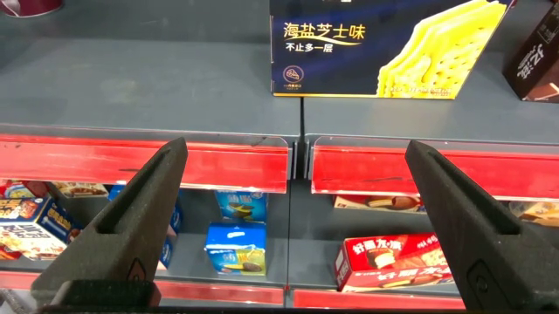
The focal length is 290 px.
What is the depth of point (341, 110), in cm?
24.8
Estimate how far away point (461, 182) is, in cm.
9.5
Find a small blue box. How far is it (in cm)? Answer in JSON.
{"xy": [236, 241], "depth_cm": 46.2}
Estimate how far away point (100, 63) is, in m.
0.293
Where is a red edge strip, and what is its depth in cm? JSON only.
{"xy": [311, 299], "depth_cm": 54.2}
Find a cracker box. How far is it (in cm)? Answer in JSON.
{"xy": [360, 48], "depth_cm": 22.3}
